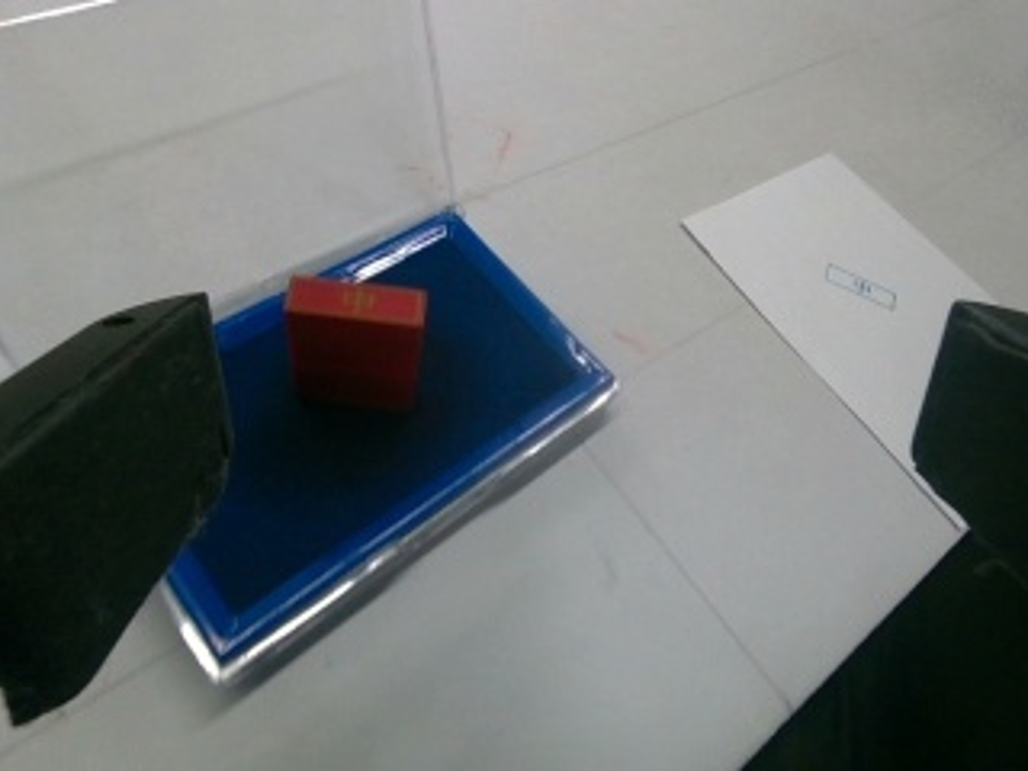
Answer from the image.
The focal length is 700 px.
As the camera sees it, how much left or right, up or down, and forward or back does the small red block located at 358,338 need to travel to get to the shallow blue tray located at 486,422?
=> right: 29 millimeters / down: 22 millimeters / forward: 33 millimeters
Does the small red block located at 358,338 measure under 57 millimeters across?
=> yes
